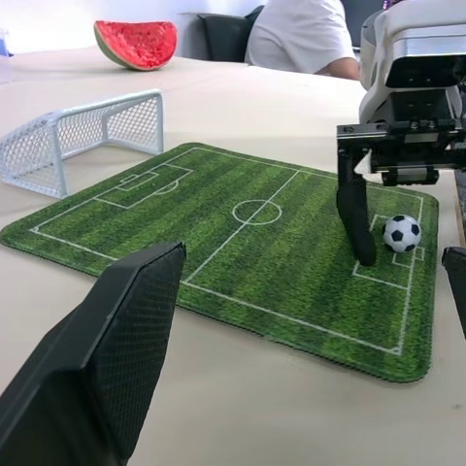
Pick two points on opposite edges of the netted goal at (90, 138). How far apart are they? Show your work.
Actual size ≈ 13.8 cm
Edge pixels: (1, 180), (162, 105)
Size in pixels = √((162 - 1)² + (180 - 105)²) = 178 px
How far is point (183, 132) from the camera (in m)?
0.412
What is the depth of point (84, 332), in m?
0.061
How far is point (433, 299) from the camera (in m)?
0.205
